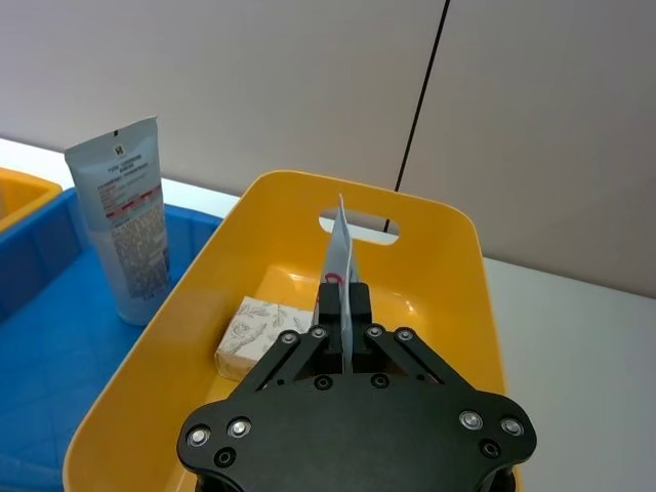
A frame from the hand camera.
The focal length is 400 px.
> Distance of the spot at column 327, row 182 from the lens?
Approx. 35.6 cm
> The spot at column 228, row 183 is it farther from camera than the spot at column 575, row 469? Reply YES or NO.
YES
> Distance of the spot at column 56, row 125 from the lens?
Approx. 55.5 cm
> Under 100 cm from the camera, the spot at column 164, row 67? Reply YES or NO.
YES
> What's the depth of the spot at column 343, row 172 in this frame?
Approx. 50.9 cm
